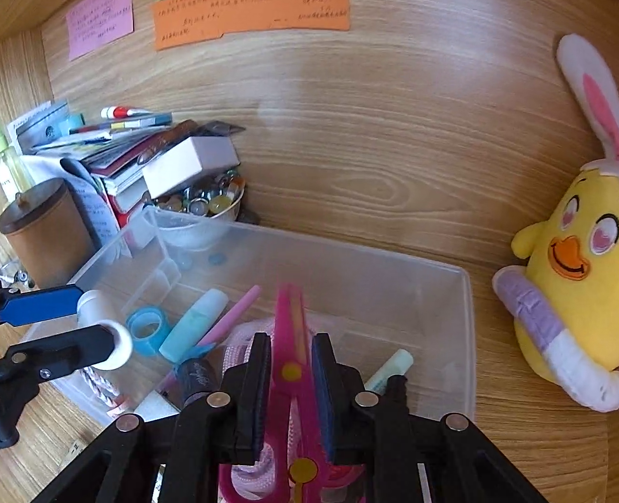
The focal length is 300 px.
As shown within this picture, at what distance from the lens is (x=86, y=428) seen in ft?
0.475

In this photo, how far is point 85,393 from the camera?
0.496 feet

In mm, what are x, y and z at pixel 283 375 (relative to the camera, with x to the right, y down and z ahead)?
(-10, 50, 111)

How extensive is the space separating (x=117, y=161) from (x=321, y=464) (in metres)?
0.290

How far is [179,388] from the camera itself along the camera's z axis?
0.547ft

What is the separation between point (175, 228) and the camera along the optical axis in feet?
0.761

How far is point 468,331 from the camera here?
13.8 cm

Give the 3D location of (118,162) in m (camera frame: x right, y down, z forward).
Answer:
(-0.179, -0.088, 0.230)

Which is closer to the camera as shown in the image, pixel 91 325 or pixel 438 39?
pixel 91 325

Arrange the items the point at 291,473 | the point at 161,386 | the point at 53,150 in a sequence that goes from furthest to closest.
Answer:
the point at 53,150
the point at 161,386
the point at 291,473

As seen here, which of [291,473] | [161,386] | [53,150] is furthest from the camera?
[53,150]

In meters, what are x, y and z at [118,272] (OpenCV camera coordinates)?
(-0.153, 0.014, 0.201)

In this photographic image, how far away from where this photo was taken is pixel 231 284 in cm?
25.1

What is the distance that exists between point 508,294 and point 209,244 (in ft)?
0.766

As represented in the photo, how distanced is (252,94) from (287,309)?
0.721 ft

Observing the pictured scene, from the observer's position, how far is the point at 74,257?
23.1 cm

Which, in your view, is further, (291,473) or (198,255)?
(198,255)

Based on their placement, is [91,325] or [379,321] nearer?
[91,325]

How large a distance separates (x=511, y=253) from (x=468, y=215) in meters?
0.070

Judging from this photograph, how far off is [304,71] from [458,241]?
0.733 feet

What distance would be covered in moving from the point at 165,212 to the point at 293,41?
0.186 metres

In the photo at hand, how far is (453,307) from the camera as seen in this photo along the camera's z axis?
17.2 cm

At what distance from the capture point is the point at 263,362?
0.095 metres
